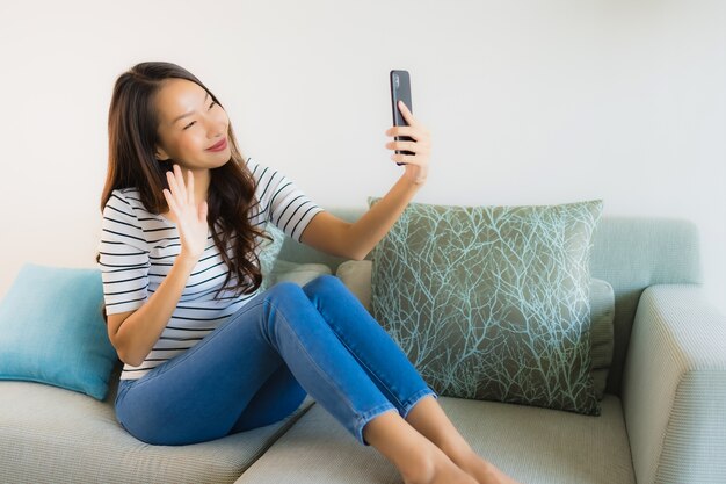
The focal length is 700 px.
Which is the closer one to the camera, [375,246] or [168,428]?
[168,428]

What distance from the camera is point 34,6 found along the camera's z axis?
2.44 meters

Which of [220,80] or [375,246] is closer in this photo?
[375,246]

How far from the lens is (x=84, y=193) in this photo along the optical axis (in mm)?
2508

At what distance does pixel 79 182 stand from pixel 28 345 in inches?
36.6

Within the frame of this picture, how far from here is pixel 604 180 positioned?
1911 millimetres

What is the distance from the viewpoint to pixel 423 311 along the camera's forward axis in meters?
1.64

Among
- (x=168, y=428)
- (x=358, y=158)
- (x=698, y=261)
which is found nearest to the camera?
(x=168, y=428)

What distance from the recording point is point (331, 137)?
215 centimetres

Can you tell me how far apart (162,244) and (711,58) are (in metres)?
1.42

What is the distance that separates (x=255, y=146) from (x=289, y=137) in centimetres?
12

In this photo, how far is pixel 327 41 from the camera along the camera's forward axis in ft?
6.88

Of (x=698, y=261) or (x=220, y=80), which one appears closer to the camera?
(x=698, y=261)

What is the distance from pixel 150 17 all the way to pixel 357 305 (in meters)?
1.43

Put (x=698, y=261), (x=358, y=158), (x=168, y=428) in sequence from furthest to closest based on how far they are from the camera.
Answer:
(x=358, y=158) > (x=698, y=261) > (x=168, y=428)

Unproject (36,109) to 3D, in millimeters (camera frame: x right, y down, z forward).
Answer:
(-1164, -471, 2492)

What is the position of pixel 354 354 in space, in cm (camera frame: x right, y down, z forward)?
(-2, 21, 133)

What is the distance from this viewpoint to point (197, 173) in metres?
1.56

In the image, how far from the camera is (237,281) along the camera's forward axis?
1.59m

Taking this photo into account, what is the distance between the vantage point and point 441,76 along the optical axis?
1989mm

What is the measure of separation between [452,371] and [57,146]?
1.69 meters

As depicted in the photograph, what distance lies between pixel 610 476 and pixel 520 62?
1.11 metres

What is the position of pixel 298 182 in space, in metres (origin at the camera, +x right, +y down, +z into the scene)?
(-0.20, -0.19, 2.21)
